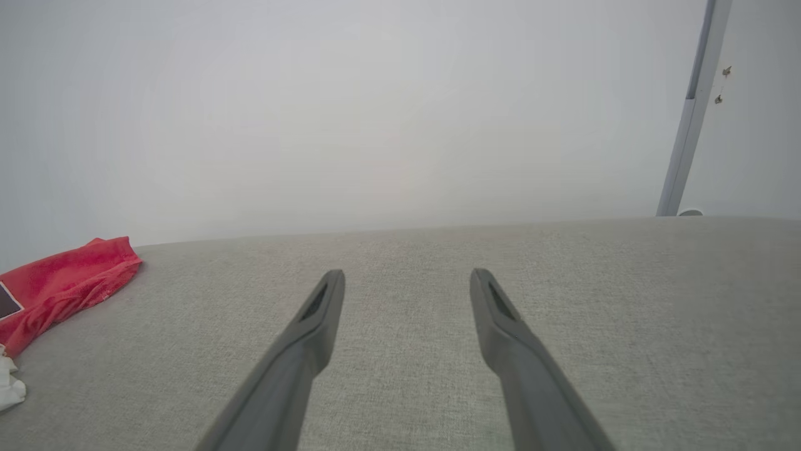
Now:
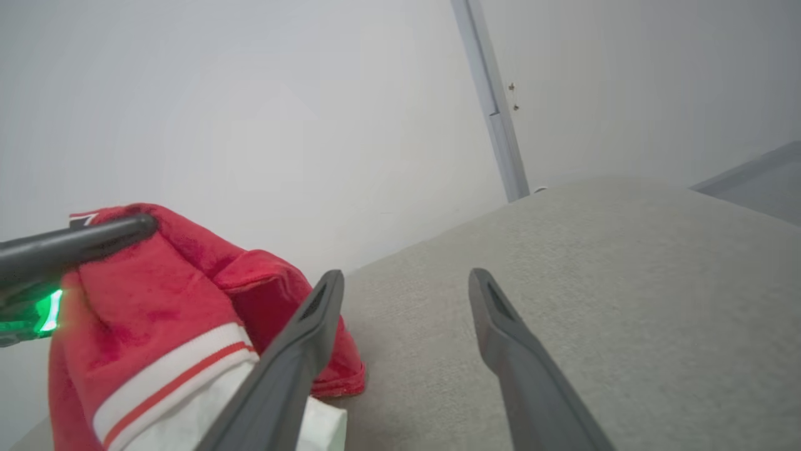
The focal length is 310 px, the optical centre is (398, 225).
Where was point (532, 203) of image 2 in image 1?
[732, 230]
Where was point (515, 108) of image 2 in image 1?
[718, 100]
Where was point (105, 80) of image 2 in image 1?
out of view
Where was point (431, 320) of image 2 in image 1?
[591, 341]
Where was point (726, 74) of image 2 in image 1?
out of view
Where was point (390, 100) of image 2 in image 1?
[572, 35]
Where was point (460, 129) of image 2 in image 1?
[640, 103]
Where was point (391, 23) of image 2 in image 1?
out of view
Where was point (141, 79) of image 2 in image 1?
out of view
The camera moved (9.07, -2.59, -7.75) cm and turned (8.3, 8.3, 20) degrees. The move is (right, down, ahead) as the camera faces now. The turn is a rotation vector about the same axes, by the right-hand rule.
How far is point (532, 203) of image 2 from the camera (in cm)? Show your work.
Same point in image 1: (732, 230)
Lens distortion: too large to triangulate
Estimated depth ≈ 40.8 cm
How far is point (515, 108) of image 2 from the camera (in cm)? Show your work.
Same point in image 1: (718, 100)
Lens distortion: too large to triangulate
Estimated depth ≈ 58.5 cm
